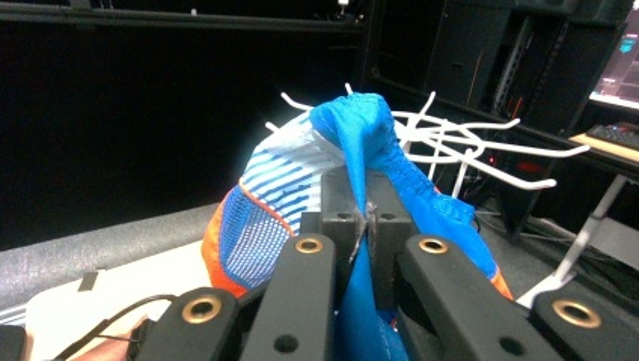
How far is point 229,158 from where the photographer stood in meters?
1.688

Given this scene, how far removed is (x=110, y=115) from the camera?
4.196 ft

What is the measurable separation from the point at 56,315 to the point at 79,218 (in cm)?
110.1

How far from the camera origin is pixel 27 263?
135.3cm

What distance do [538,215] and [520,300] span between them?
2.985 ft

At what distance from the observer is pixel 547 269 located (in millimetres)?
1706

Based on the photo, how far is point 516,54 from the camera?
1.641m

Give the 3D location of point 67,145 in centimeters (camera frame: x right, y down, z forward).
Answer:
(-96.8, -13.5, 124.8)

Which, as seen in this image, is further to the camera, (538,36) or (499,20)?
(538,36)

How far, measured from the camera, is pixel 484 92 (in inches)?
61.62

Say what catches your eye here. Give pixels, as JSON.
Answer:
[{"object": "cap", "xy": [362, 142]}]

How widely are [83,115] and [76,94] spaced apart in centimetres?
8.2

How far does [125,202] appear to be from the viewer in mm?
1496

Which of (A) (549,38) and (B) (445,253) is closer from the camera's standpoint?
(B) (445,253)

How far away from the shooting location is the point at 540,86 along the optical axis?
5.563 feet

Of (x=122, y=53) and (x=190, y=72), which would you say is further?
(x=190, y=72)

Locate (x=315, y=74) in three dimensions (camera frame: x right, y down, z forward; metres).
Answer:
(-0.017, -0.562, 1.739)

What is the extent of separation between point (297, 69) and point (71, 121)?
3.238 feet
